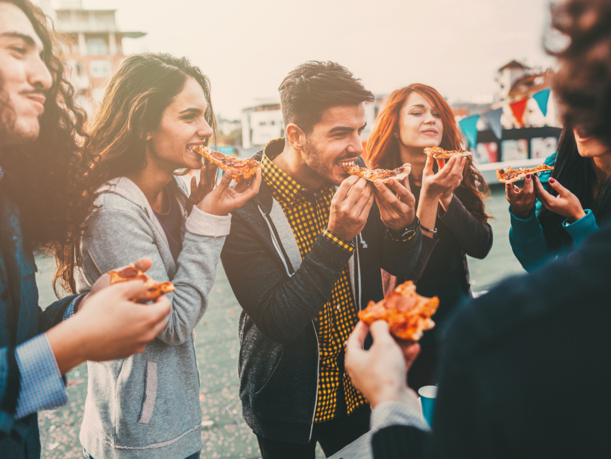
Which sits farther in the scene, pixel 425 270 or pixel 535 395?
pixel 425 270

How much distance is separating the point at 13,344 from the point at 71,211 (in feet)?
1.94

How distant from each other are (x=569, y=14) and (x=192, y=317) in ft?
5.02

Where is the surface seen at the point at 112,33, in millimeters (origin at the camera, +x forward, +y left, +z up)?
(56124, 29160, 29593)

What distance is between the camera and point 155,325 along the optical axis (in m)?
1.11

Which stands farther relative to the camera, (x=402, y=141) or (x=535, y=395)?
(x=402, y=141)

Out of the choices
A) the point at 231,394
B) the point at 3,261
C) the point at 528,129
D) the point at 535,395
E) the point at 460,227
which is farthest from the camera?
the point at 528,129

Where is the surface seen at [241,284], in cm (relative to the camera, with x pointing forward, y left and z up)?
(190, 33, -28)

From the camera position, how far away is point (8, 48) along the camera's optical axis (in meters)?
1.20

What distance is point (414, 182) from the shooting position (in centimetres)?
292

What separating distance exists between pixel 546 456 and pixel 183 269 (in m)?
1.39

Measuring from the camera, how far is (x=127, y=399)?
1.53m

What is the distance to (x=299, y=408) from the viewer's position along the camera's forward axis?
1.83 metres

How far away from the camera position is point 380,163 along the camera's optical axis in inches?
121

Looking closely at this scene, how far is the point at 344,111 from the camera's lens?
216 centimetres

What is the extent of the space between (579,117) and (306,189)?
61.1 inches

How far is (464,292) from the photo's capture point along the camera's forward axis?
8.80 ft

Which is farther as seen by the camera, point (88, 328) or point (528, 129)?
point (528, 129)

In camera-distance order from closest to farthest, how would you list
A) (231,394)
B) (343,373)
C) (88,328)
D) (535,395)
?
(535,395), (88,328), (343,373), (231,394)

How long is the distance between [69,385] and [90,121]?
3.42m

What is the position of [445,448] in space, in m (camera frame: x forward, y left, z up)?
(0.65, -0.25, -0.39)

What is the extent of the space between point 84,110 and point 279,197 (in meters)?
1.04

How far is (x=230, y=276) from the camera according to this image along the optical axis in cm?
199
